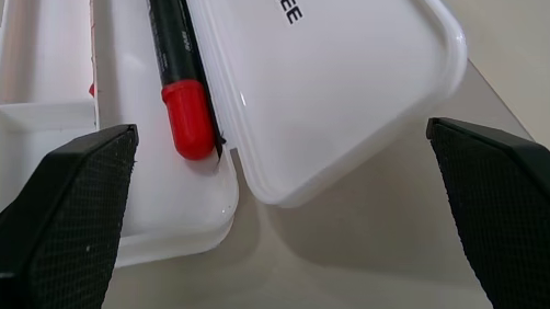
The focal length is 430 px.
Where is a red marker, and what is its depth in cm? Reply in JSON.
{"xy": [184, 98], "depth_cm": 18.3}
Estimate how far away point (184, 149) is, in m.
0.175
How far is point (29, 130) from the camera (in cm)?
17.3
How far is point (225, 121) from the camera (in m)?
0.176
